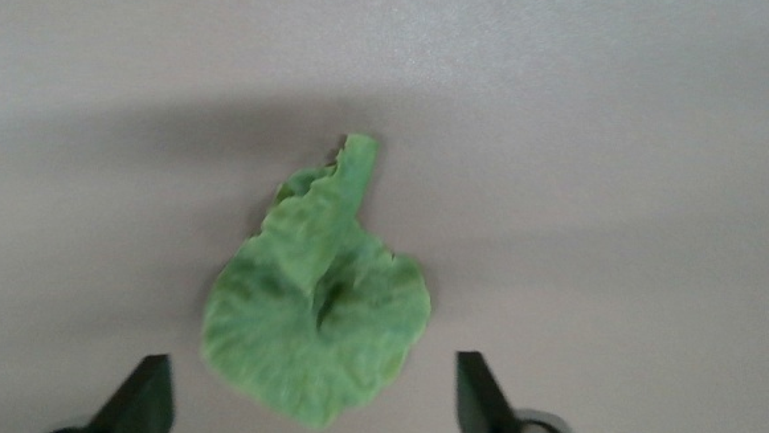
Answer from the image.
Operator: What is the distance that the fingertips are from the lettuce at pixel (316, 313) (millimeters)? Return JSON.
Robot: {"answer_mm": 62}
